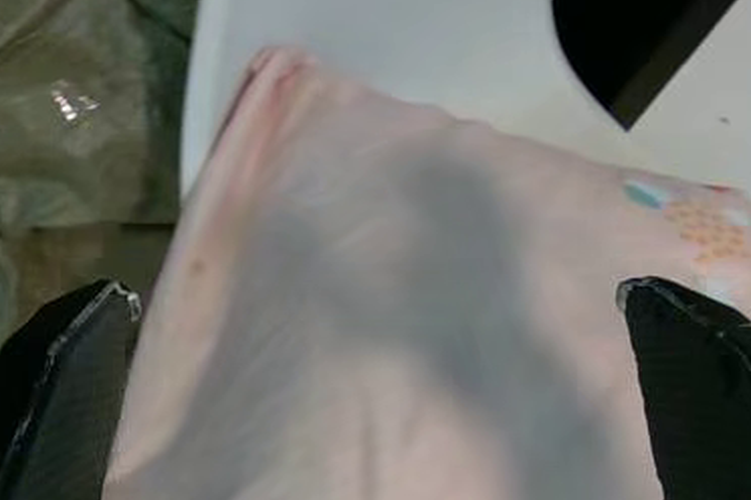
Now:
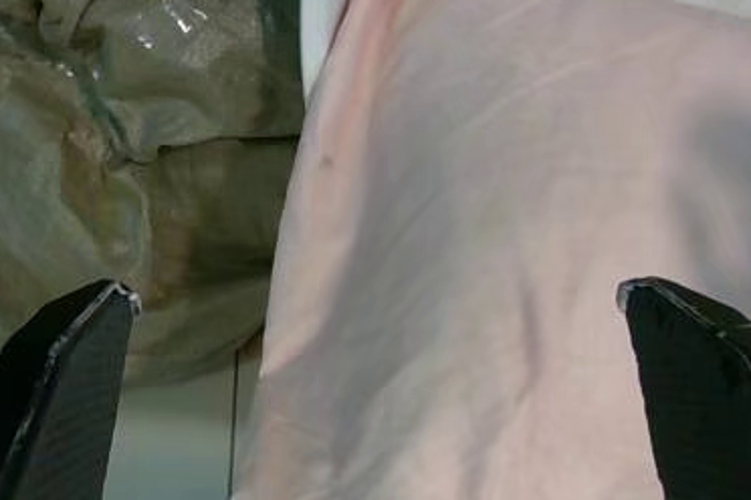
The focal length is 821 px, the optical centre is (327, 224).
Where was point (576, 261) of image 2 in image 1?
[420, 396]
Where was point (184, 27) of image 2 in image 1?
[69, 113]
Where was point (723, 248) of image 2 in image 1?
[558, 393]
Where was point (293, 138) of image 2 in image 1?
[170, 233]
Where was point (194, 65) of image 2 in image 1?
[75, 152]
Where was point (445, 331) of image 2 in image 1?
[287, 458]
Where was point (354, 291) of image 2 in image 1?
[207, 401]
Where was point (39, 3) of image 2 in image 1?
out of view
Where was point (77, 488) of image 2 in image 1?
on the gripper
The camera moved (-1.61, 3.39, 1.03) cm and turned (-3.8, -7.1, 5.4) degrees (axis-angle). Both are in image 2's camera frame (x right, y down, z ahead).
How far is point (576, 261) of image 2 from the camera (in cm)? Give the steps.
In image 1: (420, 396)
Lens distortion: small
With the camera's turn undone = (420, 396) rotated by (3.8, 7.1, -5.4) degrees = (537, 329)
Disparity in y = 329 - 261 = 68 px
Pixels from centre = 329 - 224 = 105 px
Depth = (focal length * move down - pixels from centre * move ahead) / disparity = (821 * 3.39 - 105 * 1.03) / 68 = (2783.19 - 108.15) / 68 = 2675.04 / 68 = 39.3 cm
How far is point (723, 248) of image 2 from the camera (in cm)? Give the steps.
In image 1: (558, 393)
Lens distortion: small
With the camera's turn undone = (558, 393) rotated by (3.8, 7.1, -5.4) degrees = (682, 315)
Disparity in y = 315 - 248 = 67 px
Pixels from centre = 315 - 224 = 91 px
Depth = (focal length * move down - pixels from centre * move ahead) / disparity = (821 * 3.39 - 91 * 1.03) / 67 = (2783.19 - 93.73) / 67 = 2689.46 / 67 = 40.1 cm
